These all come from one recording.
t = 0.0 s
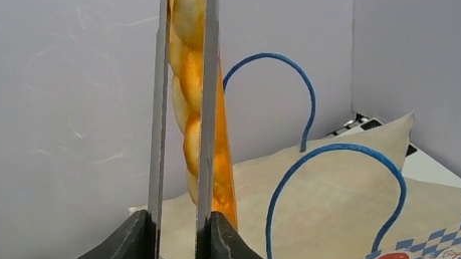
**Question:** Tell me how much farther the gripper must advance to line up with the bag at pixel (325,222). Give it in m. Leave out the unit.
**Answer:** 0.161

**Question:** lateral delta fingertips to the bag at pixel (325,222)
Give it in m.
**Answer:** right: 0.153

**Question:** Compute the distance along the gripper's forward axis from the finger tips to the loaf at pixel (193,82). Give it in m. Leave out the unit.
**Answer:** 0.050

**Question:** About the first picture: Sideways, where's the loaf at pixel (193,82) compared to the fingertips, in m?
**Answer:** right: 0.005

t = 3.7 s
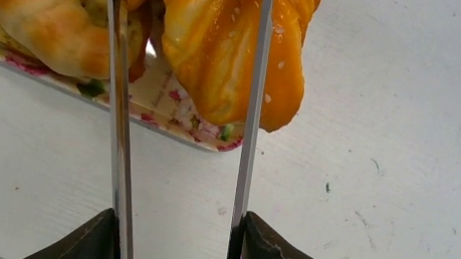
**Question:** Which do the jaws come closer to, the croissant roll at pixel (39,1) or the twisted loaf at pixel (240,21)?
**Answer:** twisted loaf

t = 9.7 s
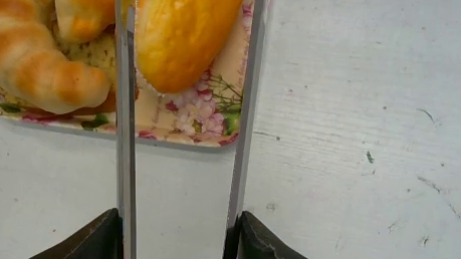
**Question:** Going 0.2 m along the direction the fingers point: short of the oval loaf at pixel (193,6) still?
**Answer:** No.

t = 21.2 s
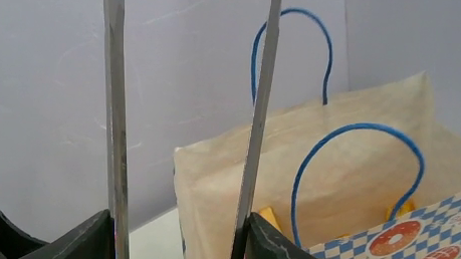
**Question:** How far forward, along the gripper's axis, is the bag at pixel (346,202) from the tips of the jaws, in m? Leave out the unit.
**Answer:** 0.228

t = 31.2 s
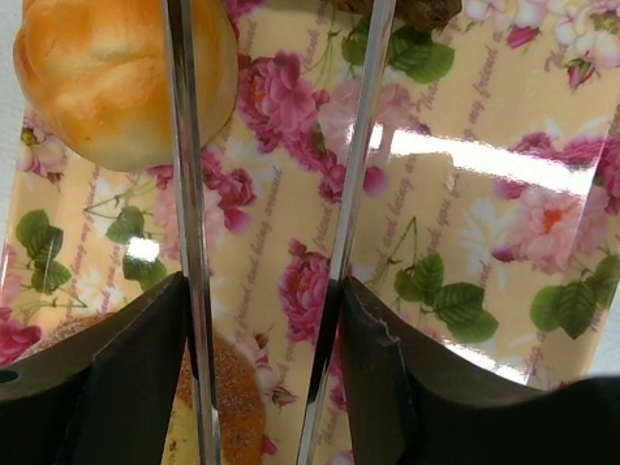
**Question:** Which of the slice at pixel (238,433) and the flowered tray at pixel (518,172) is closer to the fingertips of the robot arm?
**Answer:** slice

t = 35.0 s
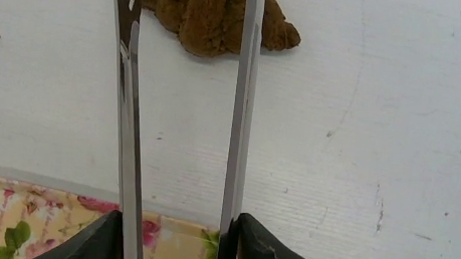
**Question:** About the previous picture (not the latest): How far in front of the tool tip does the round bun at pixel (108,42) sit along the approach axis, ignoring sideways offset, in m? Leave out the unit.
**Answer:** 0.051

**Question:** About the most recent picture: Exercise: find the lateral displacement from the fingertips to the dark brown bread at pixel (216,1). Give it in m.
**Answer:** right: 0.018

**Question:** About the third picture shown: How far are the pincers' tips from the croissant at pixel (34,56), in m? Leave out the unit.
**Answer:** 0.171

